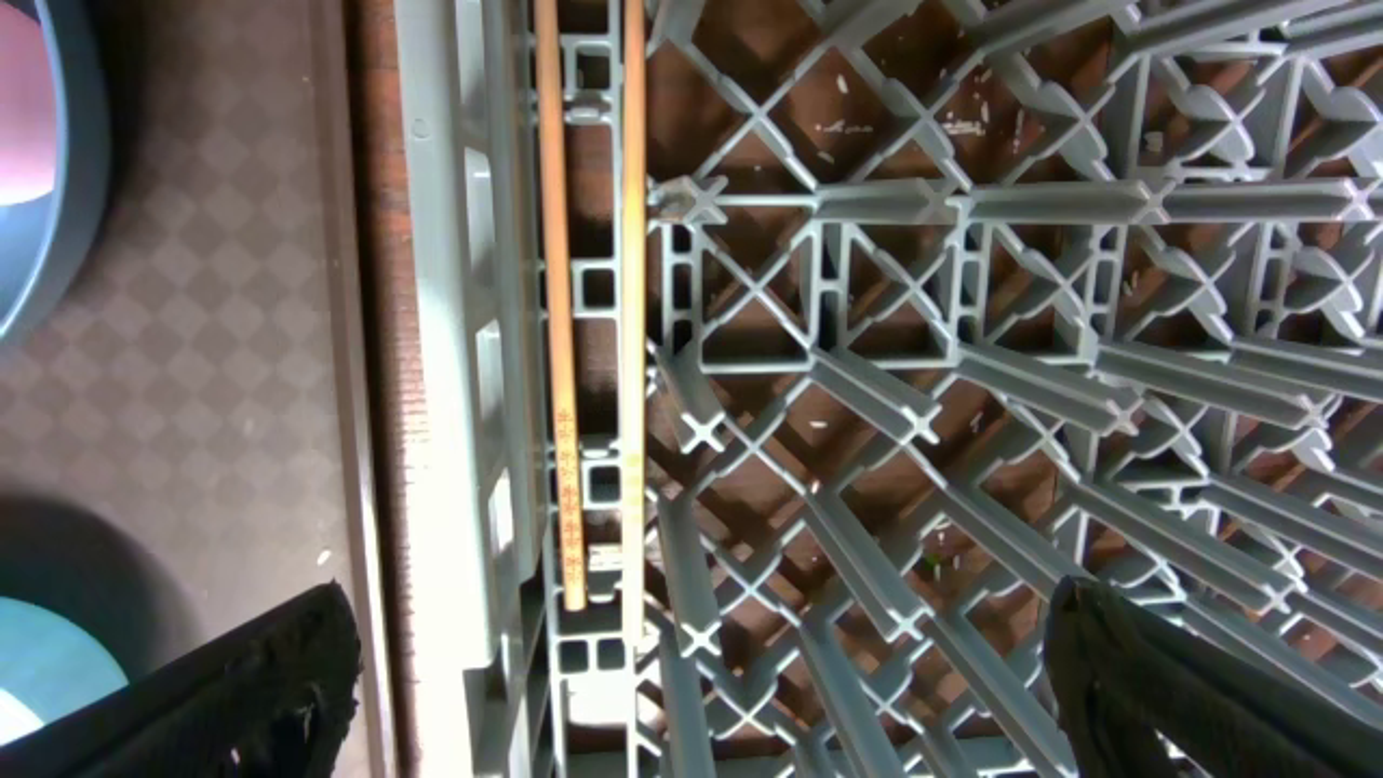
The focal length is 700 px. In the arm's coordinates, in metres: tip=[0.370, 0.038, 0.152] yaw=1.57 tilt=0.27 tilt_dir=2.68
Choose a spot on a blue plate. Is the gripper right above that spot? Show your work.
Blue plate: at (50, 225)
Where the gripper would land: (636, 414)
Gap right in the picture ≈ -0.147 m
Gap up in the picture ≈ 0.059 m
Picture right, in the arm's axes = (cos(yaw), sin(yaw)) = (cos(1.57), sin(1.57)) = (0.001, 1.000)
Picture up, in the arm's axes = (-sin(yaw), cos(yaw)) = (-1.000, 0.001)
Move = gap right × picture right + gap up × picture up = -0.147 × (0.001, 1.000) + 0.059 × (-1.000, 0.001) = (-0.059, -0.147) m
Target = tip + move = (0.370, 0.038) + (-0.059, -0.147) = (0.311, -0.109) m
Length of the move = √((-0.059)² + (-0.147)²) = 0.158 m
Lined up (within 0.02 m)? 0.158 ≥ 0.02, so no
